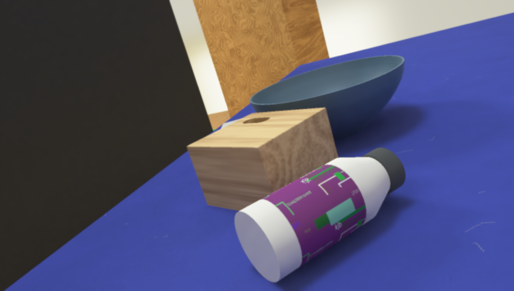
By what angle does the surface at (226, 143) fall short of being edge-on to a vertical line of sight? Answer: 88 degrees.
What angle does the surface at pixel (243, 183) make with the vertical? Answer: 0 degrees.
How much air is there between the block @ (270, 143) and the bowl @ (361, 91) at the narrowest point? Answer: 10 millimeters.
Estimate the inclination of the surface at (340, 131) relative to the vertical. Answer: 51 degrees.
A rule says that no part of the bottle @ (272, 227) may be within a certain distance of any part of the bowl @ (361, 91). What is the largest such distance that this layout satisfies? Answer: 96 millimeters.
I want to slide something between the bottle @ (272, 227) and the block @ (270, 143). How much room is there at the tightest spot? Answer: 32 millimeters.
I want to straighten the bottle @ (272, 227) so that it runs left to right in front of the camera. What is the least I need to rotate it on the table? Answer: 32 degrees.
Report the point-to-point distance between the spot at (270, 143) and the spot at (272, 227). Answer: 94 millimeters.
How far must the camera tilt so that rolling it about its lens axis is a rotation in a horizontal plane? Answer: 74 degrees.
